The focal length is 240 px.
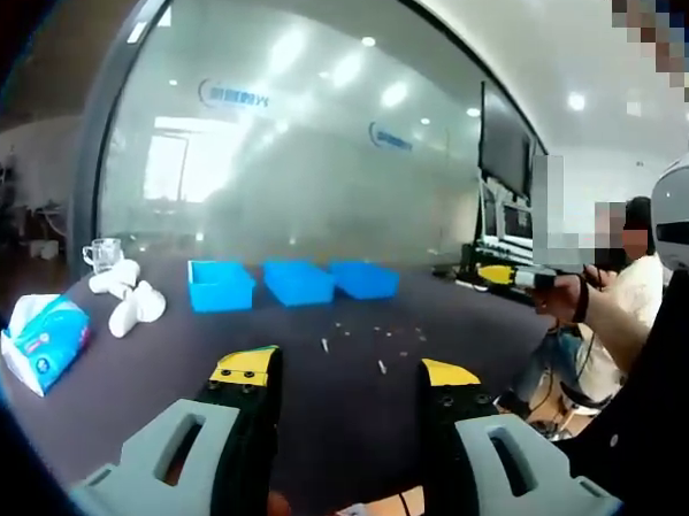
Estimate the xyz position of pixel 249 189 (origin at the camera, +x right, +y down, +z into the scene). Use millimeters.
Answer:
(-295, -210, 688)

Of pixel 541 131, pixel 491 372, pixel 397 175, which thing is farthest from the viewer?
pixel 541 131

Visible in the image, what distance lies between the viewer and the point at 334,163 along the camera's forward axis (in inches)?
32.24

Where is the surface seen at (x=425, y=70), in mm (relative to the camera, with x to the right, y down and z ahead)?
(414, -972, 938)

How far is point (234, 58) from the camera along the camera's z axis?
0.53 meters

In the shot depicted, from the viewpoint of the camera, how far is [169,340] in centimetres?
25.6

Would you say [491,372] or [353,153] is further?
[353,153]

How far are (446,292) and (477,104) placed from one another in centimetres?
141.7

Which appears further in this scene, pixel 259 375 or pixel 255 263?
pixel 255 263

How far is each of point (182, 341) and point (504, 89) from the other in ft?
8.67

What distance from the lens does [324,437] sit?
17.1 cm

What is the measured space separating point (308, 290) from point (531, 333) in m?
0.49

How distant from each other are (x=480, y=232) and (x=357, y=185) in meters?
0.60

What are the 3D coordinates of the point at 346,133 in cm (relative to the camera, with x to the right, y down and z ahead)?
(0.6, -45.5, 81.3)

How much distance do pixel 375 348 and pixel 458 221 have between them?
118.4cm

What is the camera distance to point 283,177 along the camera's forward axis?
737 mm

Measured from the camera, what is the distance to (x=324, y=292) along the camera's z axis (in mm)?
495

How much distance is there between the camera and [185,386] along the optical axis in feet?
0.62

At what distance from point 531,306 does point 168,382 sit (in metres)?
0.84

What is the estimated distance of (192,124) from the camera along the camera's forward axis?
53.7 centimetres

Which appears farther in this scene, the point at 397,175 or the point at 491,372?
the point at 397,175

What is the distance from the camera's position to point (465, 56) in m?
1.11

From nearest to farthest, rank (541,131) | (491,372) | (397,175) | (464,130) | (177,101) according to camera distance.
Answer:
(491,372) < (177,101) < (397,175) < (464,130) < (541,131)
